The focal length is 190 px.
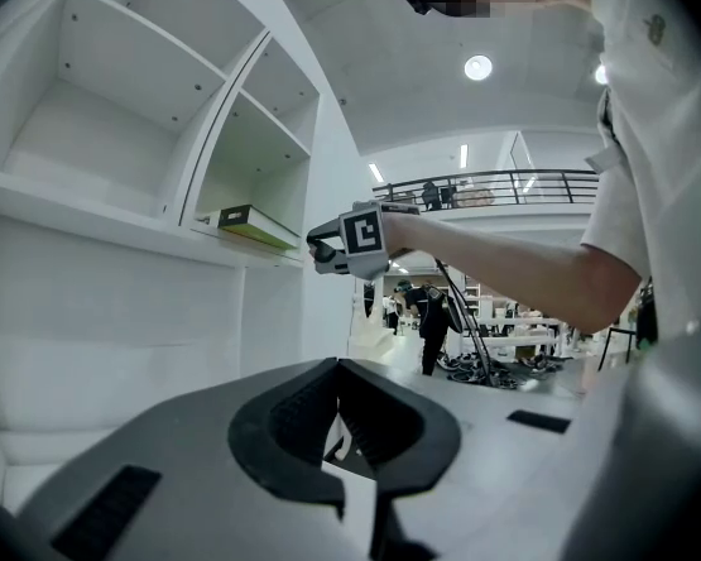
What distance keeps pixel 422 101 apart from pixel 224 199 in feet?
17.695

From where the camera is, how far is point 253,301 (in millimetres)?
534

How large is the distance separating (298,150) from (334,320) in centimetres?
90.7

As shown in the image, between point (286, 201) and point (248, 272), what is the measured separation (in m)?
0.252

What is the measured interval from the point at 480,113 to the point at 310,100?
5412 mm

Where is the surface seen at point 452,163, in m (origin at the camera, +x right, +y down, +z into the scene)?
(2.909, -3.188, 4.441)

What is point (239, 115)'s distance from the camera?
296 millimetres

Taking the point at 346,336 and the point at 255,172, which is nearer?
the point at 255,172

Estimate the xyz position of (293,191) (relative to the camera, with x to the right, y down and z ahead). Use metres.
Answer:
(-0.157, -0.247, 0.480)

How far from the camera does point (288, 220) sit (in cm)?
47.7

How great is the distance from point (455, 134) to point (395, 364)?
5459 mm

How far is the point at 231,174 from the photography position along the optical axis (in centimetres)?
47.4

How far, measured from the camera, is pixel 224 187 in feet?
1.509

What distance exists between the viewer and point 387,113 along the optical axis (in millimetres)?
3658

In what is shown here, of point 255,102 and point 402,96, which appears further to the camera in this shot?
point 402,96

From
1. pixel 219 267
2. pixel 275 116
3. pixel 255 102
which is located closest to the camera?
pixel 255 102

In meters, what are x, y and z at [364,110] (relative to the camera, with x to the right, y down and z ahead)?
(0.416, -4.176, 3.684)

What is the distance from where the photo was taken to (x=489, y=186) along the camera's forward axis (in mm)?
3574

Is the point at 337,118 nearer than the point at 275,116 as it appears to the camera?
No

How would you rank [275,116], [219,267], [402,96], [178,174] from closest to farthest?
[178,174] → [219,267] → [275,116] → [402,96]

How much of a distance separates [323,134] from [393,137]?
167.34 inches

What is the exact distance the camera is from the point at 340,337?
1.207m

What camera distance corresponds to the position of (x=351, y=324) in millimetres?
1362
